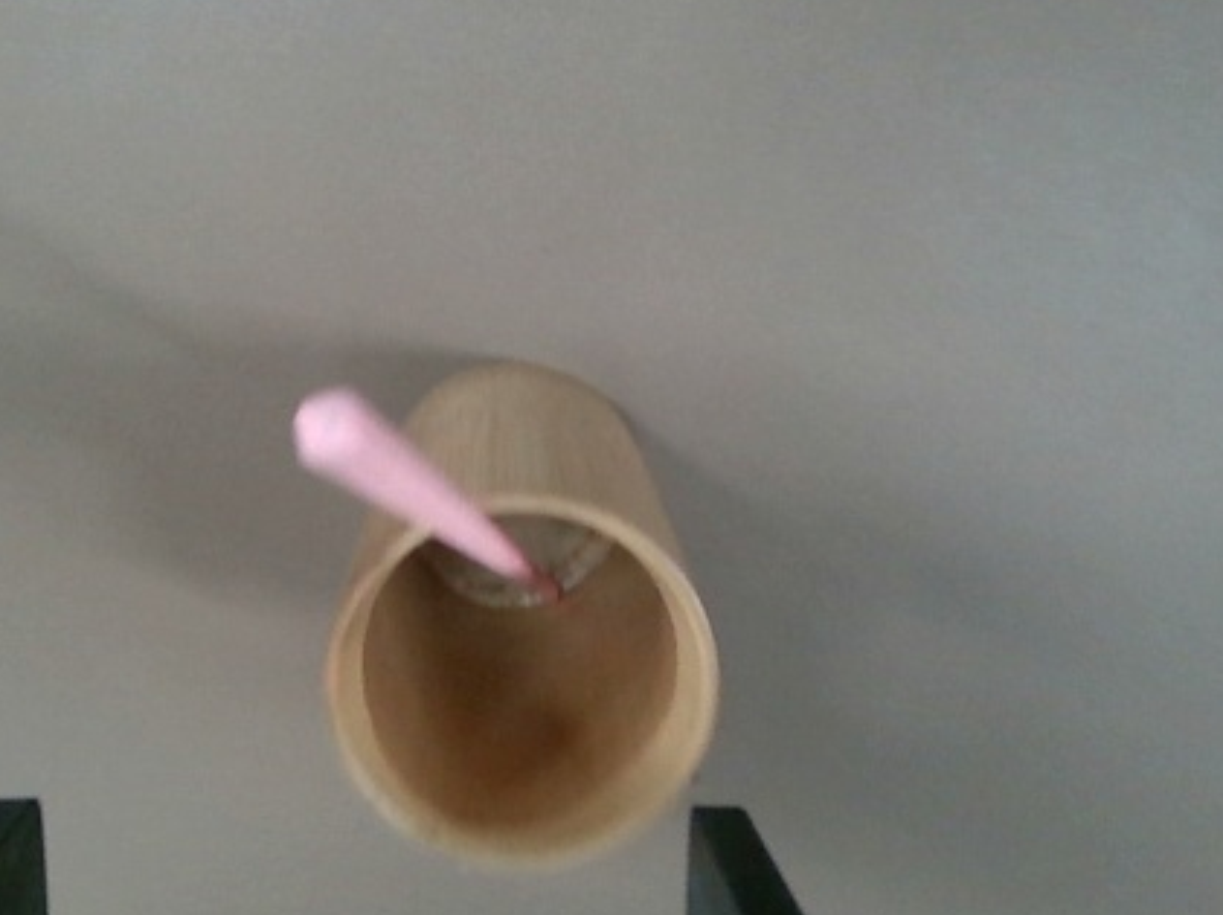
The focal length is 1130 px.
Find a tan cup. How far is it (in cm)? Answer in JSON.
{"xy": [518, 733], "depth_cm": 27.9}
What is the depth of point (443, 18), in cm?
31.4
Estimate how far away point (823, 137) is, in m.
0.318
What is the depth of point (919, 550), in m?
0.351
